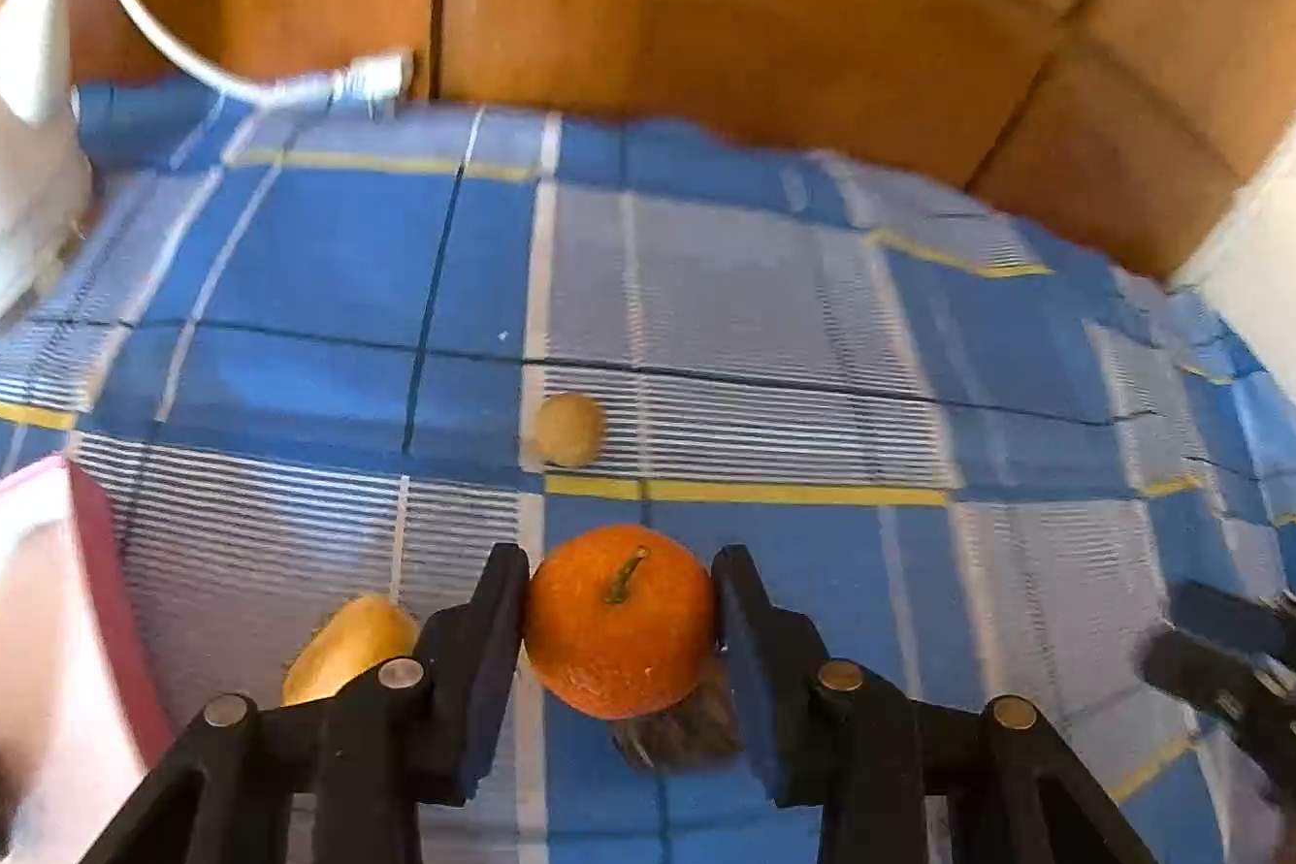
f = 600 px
Prompt: If you rotated the image a full 360 degrees, which side of the yellow fruit at 351,650 would the small tan fruit at 569,429 be on, left or right? Return JSON.
Response: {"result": "right"}

Prompt: If the camera fired its flash, would the small tan fruit at 569,429 catch more of that light than the yellow fruit at 351,650? Return JSON.
Response: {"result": "no"}

Prompt: Suppose the camera faces due south. Is the yellow fruit at 351,650 on the west or east side of the small tan fruit at 569,429? Return JSON.
Response: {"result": "east"}

Prompt: Tearing strips off a print of this image starting at its top, which of the yellow fruit at 351,650 or the small tan fruit at 569,429 is torn away first? Return JSON.
Response: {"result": "the small tan fruit"}

